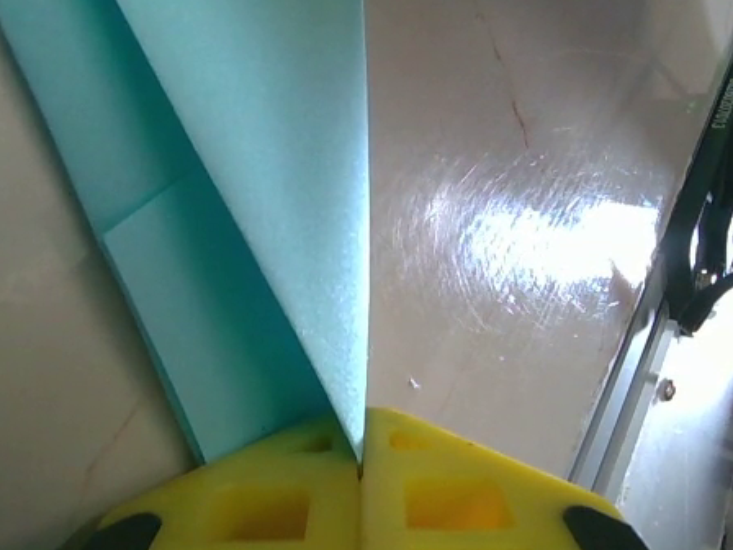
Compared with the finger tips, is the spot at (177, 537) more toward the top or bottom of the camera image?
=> bottom
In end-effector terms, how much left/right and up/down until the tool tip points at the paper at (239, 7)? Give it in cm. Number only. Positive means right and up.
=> -1.3, +6.1
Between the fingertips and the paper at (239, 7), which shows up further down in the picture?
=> the fingertips
